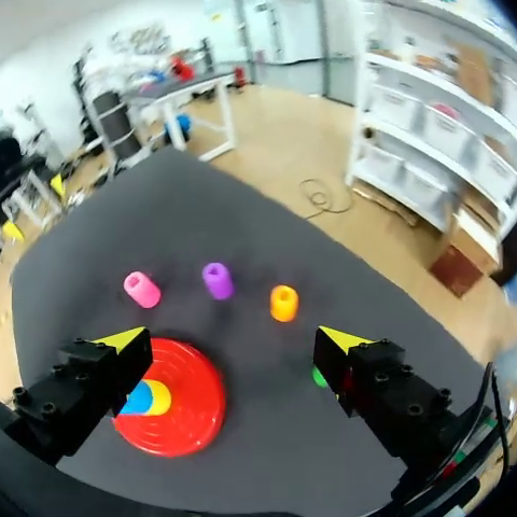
To wedge a folded napkin into the gap between the pink cylinder @ <139, 285> and the orange cylinder @ <282, 296>, which side of the orange cylinder @ <282, 296> should it go against, from the camera's view: left or right?
left
Starting at the pink cylinder @ <139, 285> and applying the offset to the orange cylinder @ <282, 296> twice, on which side of the orange cylinder @ <282, 296> do you land, right or left?
right
